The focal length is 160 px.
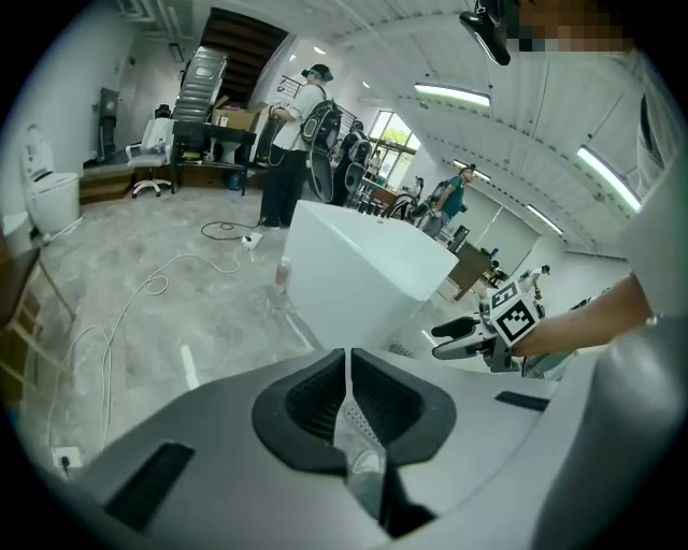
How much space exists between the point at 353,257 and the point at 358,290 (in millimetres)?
127

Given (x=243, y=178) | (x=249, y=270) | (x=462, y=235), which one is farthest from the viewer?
(x=462, y=235)

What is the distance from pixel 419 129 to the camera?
3.396m

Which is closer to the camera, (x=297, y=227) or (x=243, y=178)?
(x=297, y=227)

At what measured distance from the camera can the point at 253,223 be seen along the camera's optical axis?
1486mm

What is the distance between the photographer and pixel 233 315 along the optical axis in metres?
0.751

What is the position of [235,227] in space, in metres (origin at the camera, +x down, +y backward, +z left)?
(-0.442, -1.328, 1.041)

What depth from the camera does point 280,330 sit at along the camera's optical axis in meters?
0.819

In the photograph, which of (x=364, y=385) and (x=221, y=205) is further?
(x=221, y=205)

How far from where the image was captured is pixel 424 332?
1316 mm

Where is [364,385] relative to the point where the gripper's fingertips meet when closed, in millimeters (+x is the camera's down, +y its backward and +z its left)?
(16, 21, -3)

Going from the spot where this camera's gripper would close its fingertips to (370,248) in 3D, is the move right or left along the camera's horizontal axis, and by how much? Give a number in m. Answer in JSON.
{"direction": "right", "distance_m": 0.088}

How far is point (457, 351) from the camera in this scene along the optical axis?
0.246 metres

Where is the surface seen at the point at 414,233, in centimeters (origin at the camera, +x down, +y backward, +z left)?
(-38.0, -143.9, -63.8)

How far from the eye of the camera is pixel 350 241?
61.7cm

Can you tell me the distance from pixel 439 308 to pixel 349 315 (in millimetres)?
1578

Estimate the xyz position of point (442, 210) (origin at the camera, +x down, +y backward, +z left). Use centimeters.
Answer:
(-85.9, -191.1, -128.2)

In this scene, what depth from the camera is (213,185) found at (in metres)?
1.813

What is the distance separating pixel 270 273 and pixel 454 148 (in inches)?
219.29

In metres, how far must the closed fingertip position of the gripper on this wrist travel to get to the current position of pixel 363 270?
0.472

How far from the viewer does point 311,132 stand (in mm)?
1081

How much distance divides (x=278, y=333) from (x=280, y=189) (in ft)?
4.328

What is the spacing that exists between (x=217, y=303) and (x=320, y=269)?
2.029ft

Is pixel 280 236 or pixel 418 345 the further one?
pixel 280 236

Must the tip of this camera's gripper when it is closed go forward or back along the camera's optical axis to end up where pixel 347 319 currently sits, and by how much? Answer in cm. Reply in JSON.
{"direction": "forward", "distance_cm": 57.0}

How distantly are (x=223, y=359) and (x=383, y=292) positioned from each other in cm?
74.6

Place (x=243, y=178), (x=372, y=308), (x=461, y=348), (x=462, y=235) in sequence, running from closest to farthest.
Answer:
(x=461, y=348) < (x=372, y=308) < (x=243, y=178) < (x=462, y=235)
